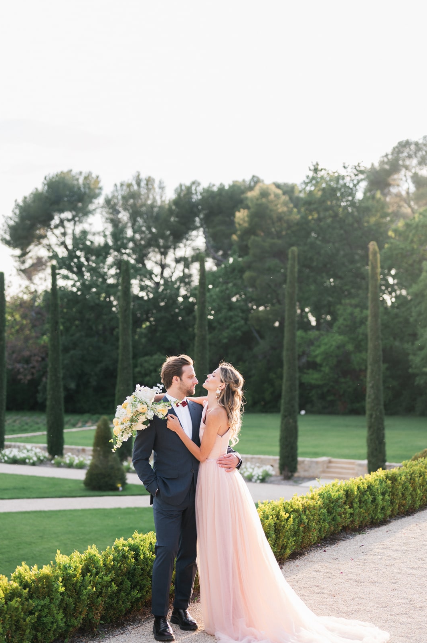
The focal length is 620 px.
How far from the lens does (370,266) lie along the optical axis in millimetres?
15287

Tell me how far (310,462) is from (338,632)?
1246 centimetres

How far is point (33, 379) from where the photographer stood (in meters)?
35.4

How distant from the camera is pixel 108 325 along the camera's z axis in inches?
1346

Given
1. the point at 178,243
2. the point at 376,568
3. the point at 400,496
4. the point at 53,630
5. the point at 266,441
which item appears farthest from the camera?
the point at 178,243

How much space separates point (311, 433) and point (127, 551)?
750 inches

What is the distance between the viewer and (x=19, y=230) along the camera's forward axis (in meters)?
37.5

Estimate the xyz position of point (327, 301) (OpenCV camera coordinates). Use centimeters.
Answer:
(584, -104, 3192)

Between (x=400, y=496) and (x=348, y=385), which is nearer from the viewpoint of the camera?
(x=400, y=496)

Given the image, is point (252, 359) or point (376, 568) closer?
point (376, 568)

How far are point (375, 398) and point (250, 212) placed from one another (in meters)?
19.9

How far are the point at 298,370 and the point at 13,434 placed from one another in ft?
51.7

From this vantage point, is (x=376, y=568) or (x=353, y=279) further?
(x=353, y=279)

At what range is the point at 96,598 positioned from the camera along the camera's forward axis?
15.3ft

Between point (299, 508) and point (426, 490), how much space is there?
3.43 m

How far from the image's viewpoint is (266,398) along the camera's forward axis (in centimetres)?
3263

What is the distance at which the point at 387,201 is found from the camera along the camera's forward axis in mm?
37622

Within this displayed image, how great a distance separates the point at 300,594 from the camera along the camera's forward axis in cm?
552

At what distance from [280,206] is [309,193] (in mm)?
1739

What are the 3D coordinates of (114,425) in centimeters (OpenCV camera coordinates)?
(-71, 75, 448)

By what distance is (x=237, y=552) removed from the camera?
4.51 m

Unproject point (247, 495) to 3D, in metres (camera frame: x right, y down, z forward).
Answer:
(0.25, 1.30, 4.67)

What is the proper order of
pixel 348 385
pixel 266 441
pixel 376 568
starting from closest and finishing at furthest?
pixel 376 568, pixel 266 441, pixel 348 385
